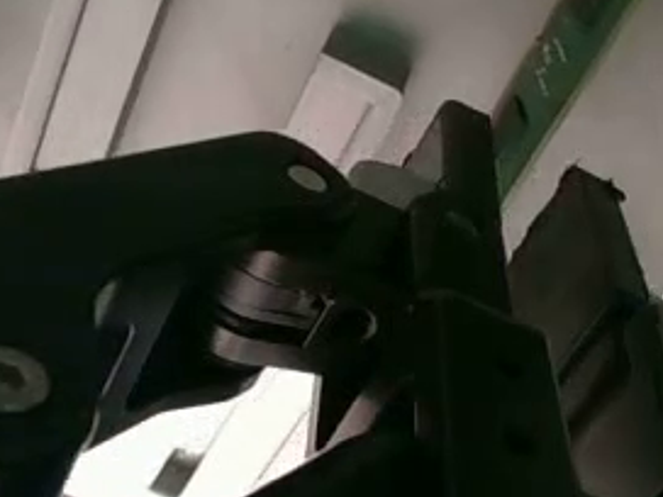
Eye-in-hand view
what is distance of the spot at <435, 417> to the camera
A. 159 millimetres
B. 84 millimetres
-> B.
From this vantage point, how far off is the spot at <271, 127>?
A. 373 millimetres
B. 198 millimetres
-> B.
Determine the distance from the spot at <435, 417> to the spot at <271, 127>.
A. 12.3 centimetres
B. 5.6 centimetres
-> A.
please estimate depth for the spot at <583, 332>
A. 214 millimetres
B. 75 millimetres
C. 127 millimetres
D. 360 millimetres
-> C.
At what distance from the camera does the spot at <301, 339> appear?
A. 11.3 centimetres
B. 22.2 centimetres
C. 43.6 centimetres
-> A.
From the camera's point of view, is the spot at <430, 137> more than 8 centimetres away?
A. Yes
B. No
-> A.
